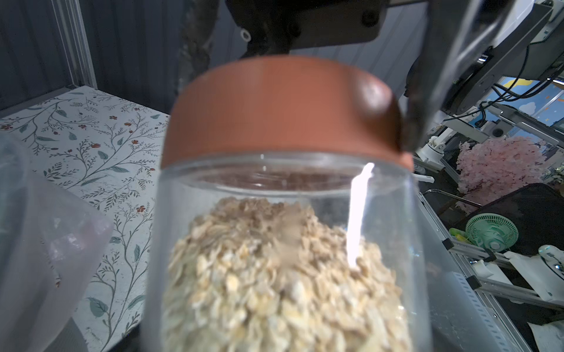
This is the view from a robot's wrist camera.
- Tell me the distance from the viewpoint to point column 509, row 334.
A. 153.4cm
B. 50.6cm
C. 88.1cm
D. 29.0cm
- B
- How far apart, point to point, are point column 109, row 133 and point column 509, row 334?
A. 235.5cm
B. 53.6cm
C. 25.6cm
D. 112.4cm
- D
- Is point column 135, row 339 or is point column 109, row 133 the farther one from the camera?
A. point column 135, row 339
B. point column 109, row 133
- B
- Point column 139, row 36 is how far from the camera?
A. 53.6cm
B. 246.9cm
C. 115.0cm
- A
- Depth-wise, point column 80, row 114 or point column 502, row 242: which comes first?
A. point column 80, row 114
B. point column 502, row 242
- A
